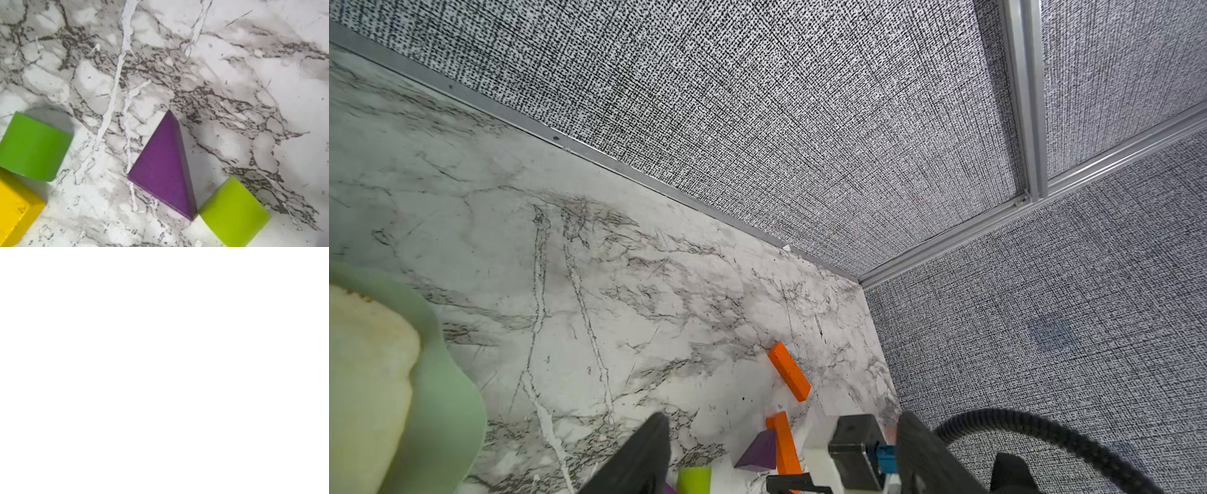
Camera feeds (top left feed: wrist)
distance the green stub at <32, 152> to the lime stub at <234, 213>: 0.12 m
the green stub at <32, 152> depth value: 0.18 m
viewer distance to the lime stub at <234, 213>: 0.15 m
distant one of point <172, 16>, point <213, 164>: Point <172, 16>
nearer item, point <40, 136> vs point <300, 195>: Point <300, 195>
